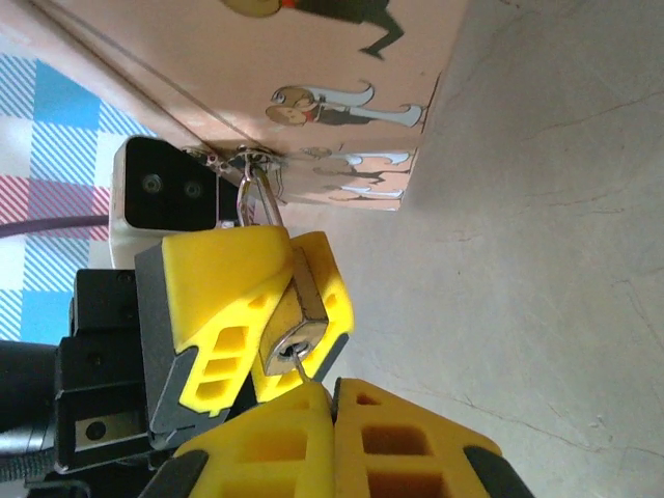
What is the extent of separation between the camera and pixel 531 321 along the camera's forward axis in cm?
16.6

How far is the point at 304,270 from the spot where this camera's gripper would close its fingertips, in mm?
35

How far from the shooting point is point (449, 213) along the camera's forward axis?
21.9 cm

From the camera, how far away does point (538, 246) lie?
166 millimetres

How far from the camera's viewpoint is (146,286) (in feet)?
0.42

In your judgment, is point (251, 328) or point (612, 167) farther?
point (612, 167)

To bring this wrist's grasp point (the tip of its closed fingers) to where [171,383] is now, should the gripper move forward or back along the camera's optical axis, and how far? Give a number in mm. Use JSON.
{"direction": "forward", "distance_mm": 19}

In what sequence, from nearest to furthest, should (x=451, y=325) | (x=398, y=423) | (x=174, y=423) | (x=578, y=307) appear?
(x=398, y=423) < (x=174, y=423) < (x=578, y=307) < (x=451, y=325)

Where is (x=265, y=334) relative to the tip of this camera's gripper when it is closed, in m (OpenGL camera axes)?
(-0.019, 0.011, -0.023)

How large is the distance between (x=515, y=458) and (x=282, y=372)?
0.11 meters

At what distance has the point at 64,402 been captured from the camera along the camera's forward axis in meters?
0.14

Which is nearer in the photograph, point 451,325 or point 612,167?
point 612,167

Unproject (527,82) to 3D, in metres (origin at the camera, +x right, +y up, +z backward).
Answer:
(0.088, 0.074, -0.178)

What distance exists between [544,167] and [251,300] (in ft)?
0.44

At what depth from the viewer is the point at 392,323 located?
0.26 m

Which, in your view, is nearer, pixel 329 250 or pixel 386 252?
pixel 329 250

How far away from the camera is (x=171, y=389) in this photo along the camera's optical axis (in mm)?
114

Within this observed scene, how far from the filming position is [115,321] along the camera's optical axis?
0.15m

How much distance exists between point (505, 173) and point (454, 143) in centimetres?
4.3

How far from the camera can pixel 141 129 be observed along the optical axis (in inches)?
26.29

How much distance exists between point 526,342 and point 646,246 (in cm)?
5.9

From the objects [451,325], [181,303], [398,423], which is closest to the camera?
[398,423]

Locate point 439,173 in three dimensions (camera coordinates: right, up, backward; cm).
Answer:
(6.4, 4.3, -23.1)

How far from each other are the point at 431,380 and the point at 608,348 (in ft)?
0.33

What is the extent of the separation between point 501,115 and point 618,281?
0.09 meters

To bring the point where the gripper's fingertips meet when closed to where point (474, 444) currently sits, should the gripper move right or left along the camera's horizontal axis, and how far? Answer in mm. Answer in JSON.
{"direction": "right", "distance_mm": 21}

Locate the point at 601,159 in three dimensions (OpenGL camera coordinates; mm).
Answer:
(98, 33, -145)
